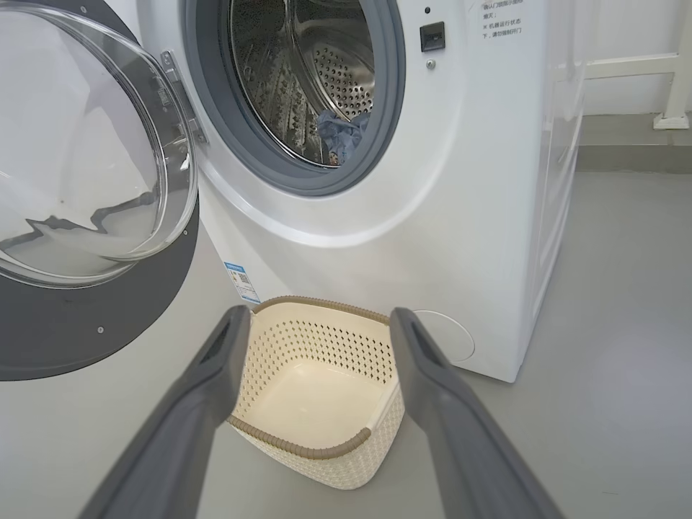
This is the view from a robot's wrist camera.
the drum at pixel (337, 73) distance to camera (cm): 69.9
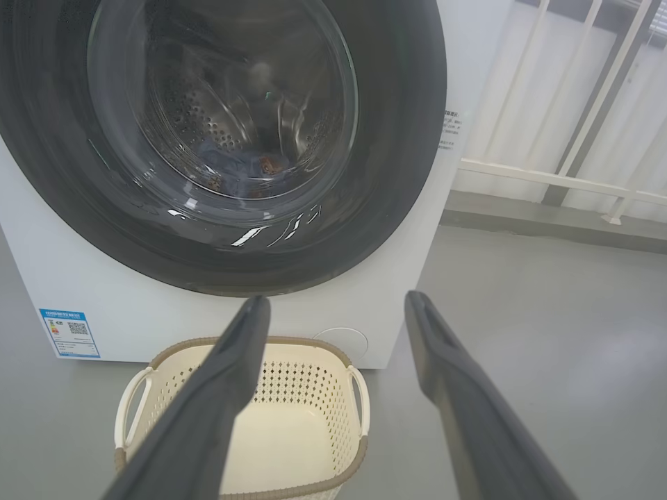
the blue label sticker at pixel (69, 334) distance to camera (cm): 53.0
